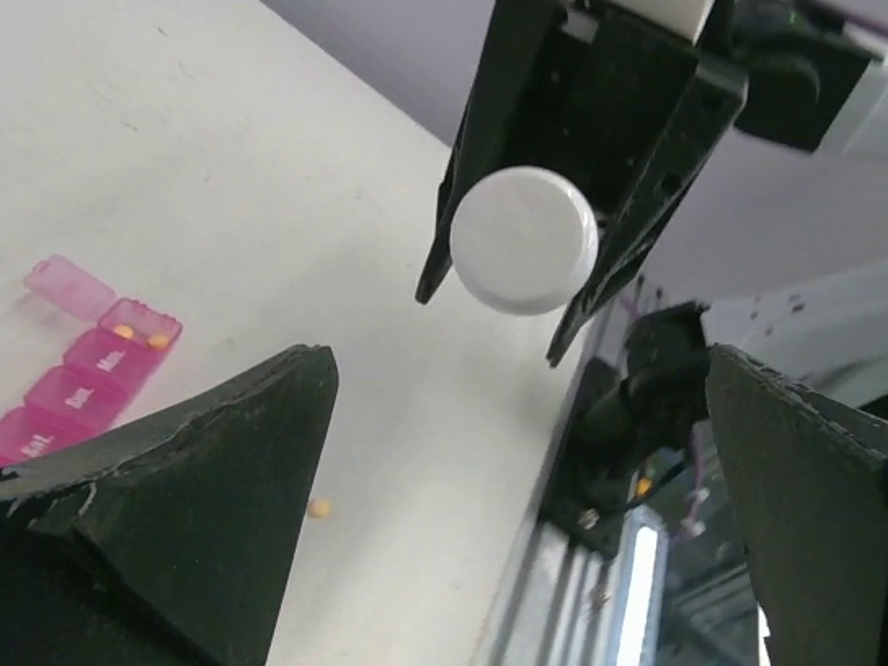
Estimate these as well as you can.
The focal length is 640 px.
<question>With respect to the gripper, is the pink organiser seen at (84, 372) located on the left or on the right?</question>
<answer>left</answer>
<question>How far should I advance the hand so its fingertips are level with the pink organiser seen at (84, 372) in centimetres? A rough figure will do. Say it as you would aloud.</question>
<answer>nine centimetres</answer>
